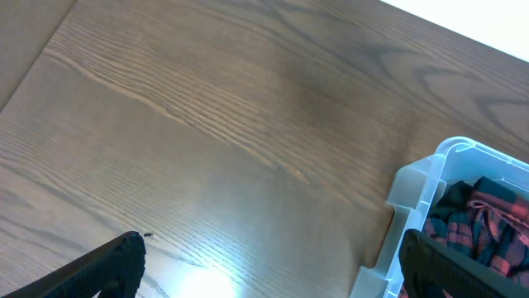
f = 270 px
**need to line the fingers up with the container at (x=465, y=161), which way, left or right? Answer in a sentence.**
Measured against the claw, the container lies right.

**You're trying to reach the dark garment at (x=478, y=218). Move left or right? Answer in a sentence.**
The dark garment at (x=478, y=218) is positioned to the gripper's right.

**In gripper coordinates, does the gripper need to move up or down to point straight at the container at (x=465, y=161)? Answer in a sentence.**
To aim directly at the container at (x=465, y=161), the end effector must shift, in its own frame, down.

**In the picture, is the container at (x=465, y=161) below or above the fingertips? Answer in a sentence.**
The container at (x=465, y=161) appears above the fingertips in the picture.

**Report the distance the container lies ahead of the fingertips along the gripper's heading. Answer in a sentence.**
Along the tool axis, the container sits beyond the tool tip by 215 mm.

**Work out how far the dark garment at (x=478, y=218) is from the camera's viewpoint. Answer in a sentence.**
From the look of it, the dark garment at (x=478, y=218) is 330 mm from the camera.

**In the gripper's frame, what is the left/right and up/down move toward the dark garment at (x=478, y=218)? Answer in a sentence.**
The sideways and vertical offset from the gripper's axis to the dark garment at (x=478, y=218) is 264 mm to the right and 150 mm down.

